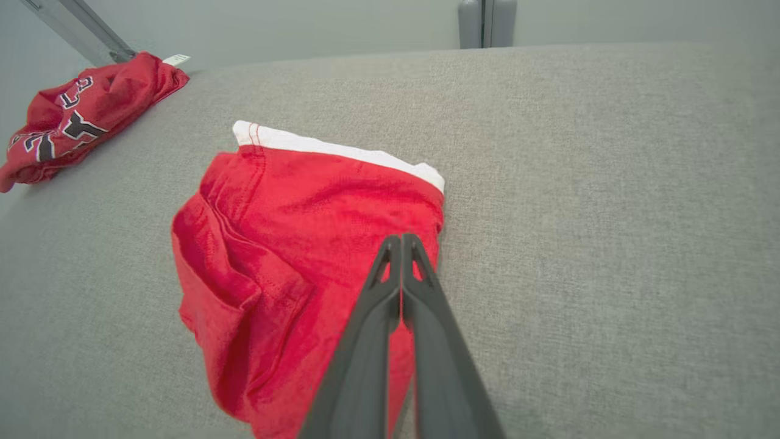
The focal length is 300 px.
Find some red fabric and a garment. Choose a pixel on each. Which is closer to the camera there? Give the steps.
Red fabric: pixel (101, 101), depth ≈ 34.3 cm
Garment: pixel (285, 221), depth ≈ 19.2 cm
Compare the depths: 19.2 < 34.3
Closer to the camera: garment
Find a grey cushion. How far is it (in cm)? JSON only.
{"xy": [599, 147], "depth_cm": 22.0}
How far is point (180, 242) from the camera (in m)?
0.180
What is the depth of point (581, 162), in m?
0.217
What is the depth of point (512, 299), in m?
0.185
